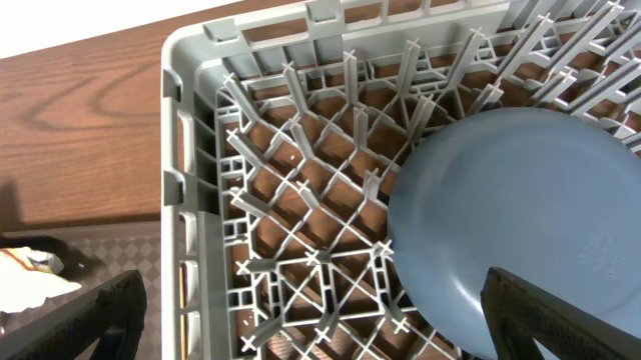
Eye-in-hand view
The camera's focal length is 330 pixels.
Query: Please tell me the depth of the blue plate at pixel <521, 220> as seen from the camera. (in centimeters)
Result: ~21.4 cm
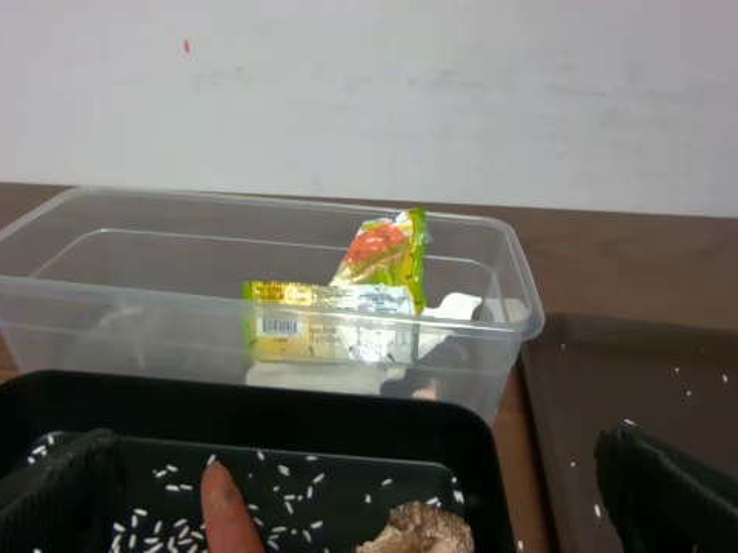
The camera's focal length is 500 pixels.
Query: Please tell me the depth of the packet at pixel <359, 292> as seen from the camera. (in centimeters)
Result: ~32.4 cm
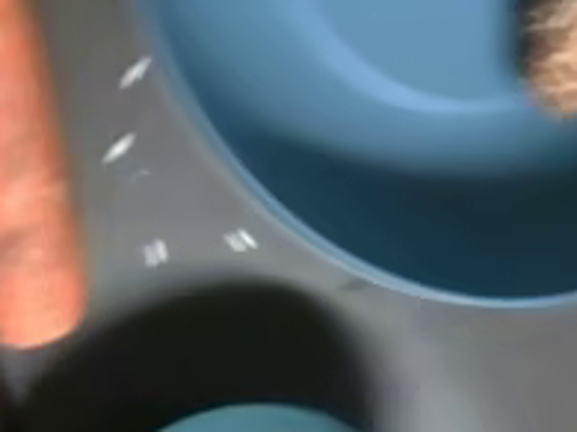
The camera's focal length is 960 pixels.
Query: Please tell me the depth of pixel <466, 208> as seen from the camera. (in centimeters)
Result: ~26.3 cm
